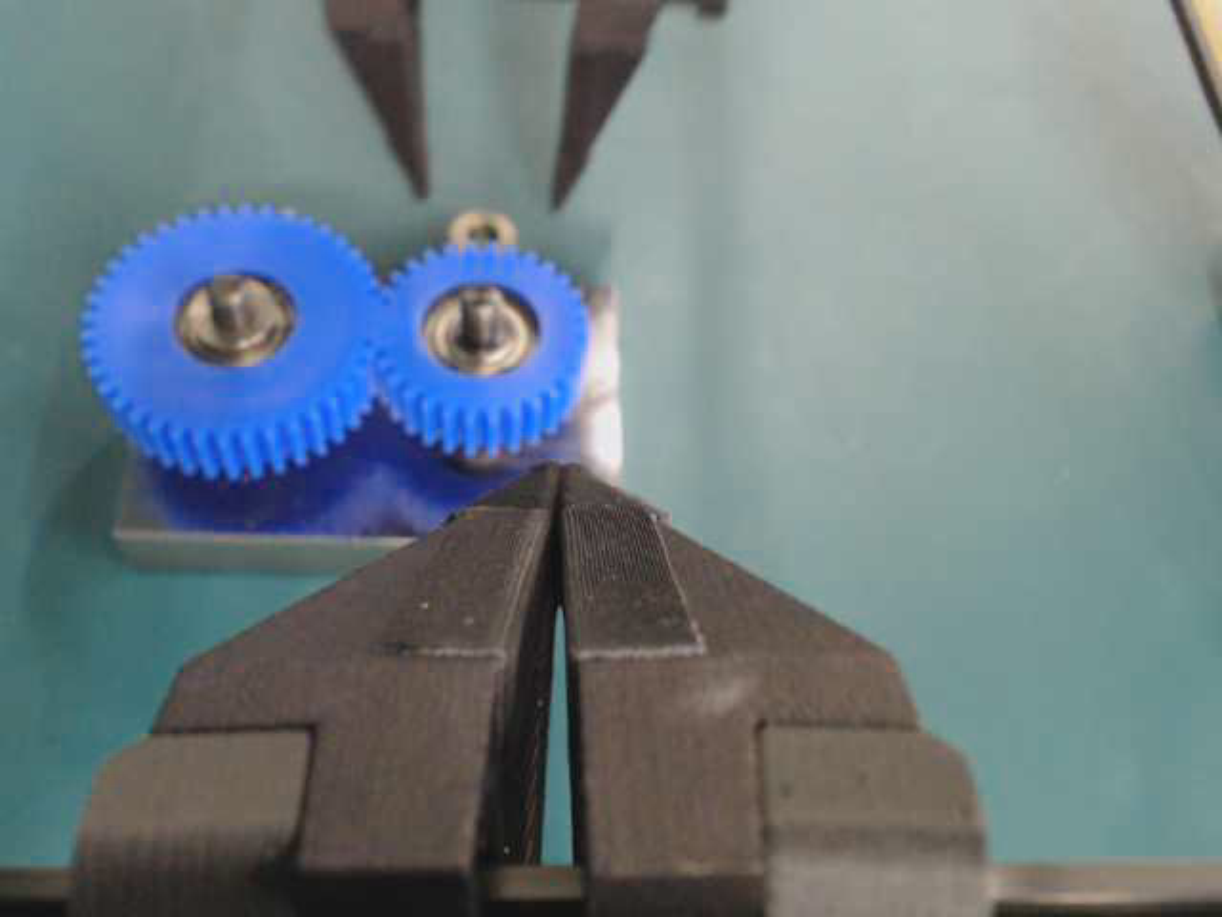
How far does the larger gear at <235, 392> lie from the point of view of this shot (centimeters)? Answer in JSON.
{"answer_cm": 33.8}
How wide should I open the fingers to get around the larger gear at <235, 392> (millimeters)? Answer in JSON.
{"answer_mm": 82}
